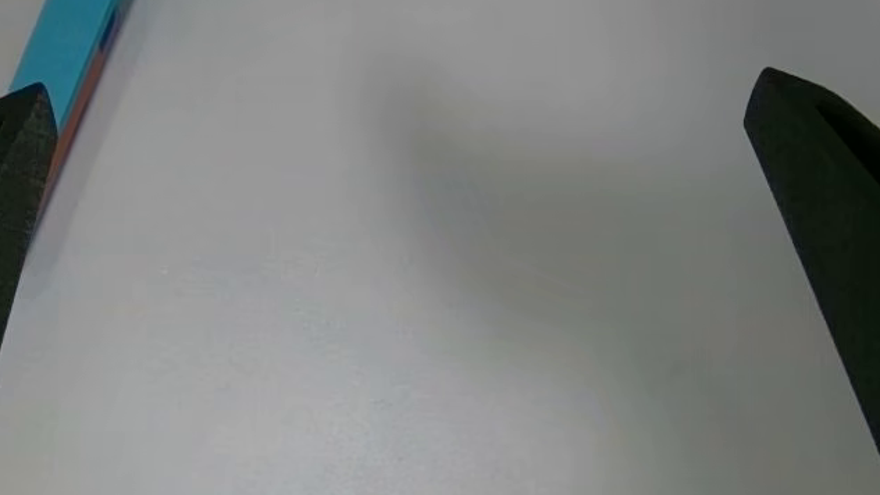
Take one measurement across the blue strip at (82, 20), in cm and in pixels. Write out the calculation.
Real size ≈ 2.3 cm
Edge pixels: (43, 3), (112, 33)
Apparent size = √((112 - 43)² + (33 - 3)²) = 75 px
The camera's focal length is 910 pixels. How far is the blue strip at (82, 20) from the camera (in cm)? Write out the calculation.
Distance = focal length · real size / apparent size = 910 · 2.3 / 75 = 27.9 cm
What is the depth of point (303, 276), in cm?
25.1
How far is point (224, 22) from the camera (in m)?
0.267
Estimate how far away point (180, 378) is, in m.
0.254
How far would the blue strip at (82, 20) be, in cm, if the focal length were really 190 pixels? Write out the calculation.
Distance = focal length · real size / apparent size = 190 · 2.3 / 75 = 5.8 cm
